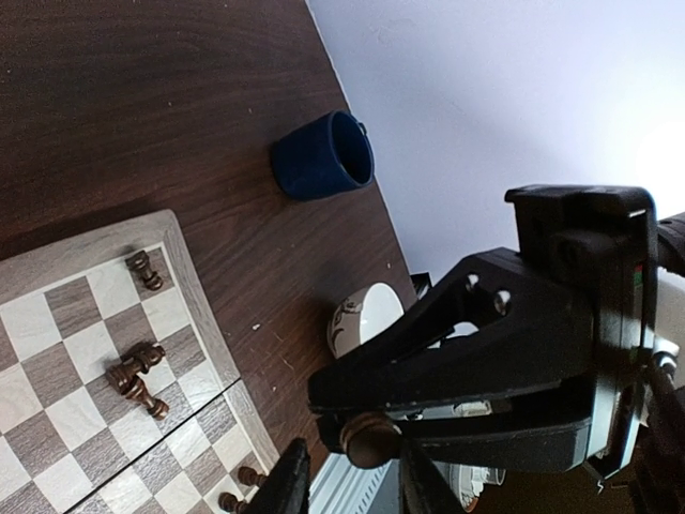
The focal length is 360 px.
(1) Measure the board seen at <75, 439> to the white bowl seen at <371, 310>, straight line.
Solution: ~30.9 centimetres
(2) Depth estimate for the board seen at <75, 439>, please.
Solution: The camera is 15.1 centimetres from the board seen at <75, 439>.
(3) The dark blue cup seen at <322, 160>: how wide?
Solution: Roughly 7.9 centimetres.
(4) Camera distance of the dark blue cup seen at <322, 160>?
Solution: It's about 34.9 centimetres away.
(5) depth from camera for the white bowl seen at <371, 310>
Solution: That's 39.5 centimetres.
